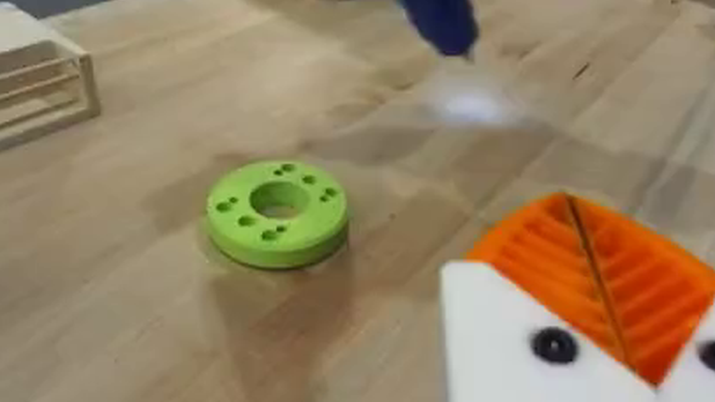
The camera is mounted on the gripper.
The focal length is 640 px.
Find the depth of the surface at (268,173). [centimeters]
Its depth is about 43.2 cm.

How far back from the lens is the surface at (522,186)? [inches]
Somewhere near 18.9 in.

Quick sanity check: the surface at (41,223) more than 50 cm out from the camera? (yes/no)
no

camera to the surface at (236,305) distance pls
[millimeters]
Estimated at 368 mm.

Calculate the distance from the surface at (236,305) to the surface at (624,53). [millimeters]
~532 mm

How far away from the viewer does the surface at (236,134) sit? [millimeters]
500 mm.

